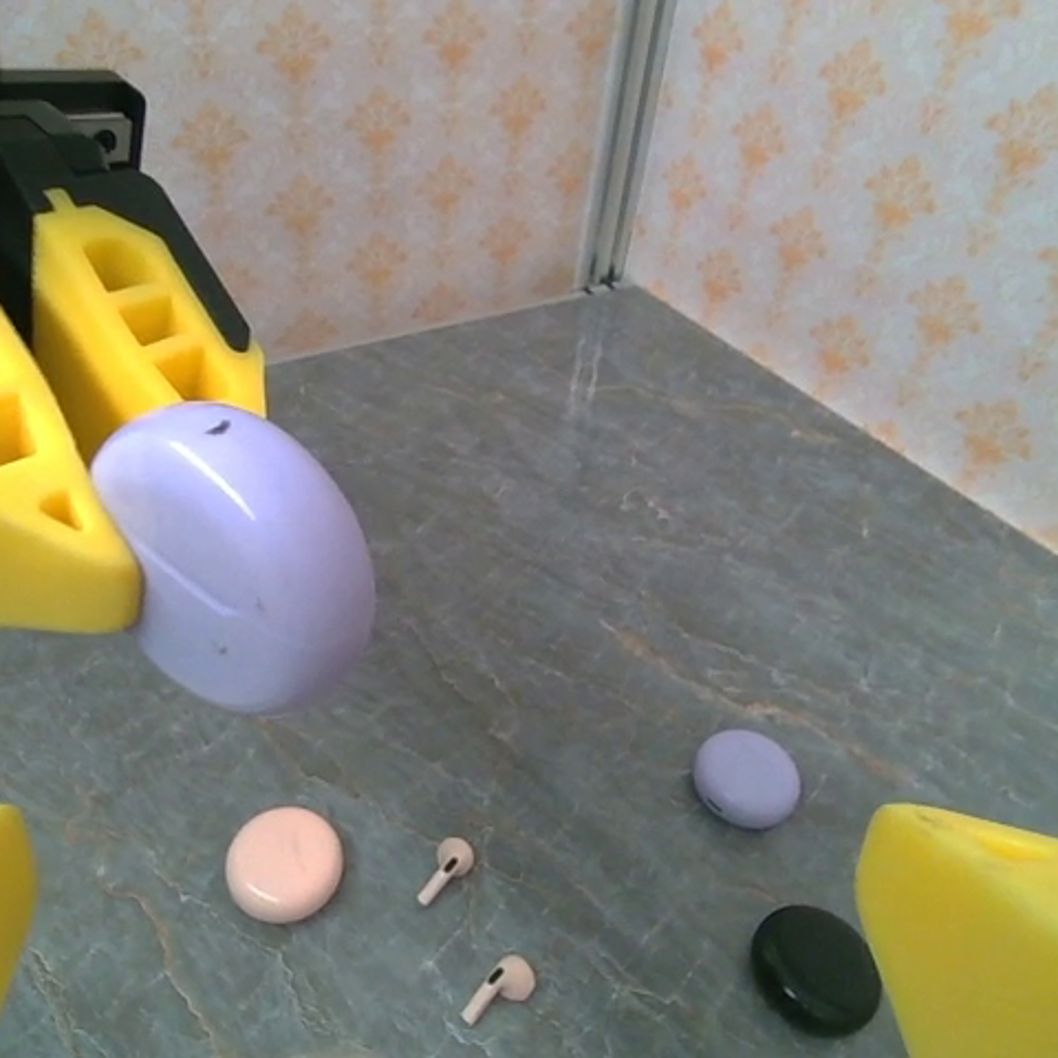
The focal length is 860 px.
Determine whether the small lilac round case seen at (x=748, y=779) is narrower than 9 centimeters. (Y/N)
Y
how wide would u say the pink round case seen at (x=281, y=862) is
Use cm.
About 4.9 centimeters.
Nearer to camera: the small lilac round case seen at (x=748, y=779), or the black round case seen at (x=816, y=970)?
The black round case is nearer.
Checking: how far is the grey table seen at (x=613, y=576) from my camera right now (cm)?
It's roughly 53.4 centimeters from the lens.
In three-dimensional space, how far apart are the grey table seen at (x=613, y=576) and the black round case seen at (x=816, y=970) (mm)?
The distance is about 247 millimeters.
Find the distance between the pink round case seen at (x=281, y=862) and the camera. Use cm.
Looks like 36.3 centimeters.
